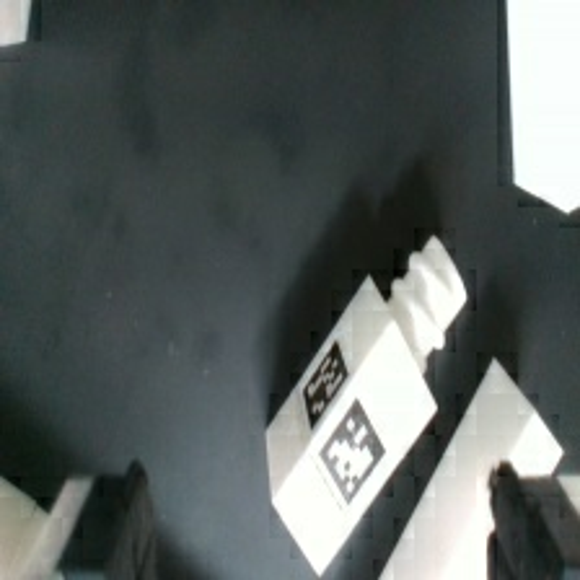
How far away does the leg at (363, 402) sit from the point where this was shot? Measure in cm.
around 15.8 centimetres
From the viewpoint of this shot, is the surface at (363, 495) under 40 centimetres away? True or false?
true
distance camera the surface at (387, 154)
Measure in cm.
around 17.2 centimetres
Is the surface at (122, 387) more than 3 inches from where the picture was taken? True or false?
true
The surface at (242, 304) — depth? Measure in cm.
around 17.5 centimetres
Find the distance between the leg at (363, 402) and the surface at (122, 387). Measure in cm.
around 10.1 centimetres
